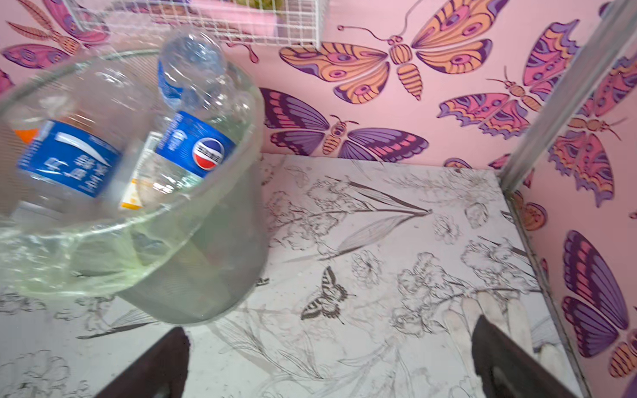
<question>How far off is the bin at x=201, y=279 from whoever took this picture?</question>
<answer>35.7 cm</answer>
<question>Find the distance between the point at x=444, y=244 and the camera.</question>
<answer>53.0 cm</answer>
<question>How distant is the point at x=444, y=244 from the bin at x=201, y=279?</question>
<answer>40.9 cm</answer>
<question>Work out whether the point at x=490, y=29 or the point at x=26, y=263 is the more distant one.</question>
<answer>the point at x=490, y=29</answer>
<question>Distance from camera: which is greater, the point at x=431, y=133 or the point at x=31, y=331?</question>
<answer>the point at x=431, y=133</answer>
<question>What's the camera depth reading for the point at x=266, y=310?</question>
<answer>46.5 cm</answer>
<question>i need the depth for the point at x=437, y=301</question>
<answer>47.2 cm</answer>
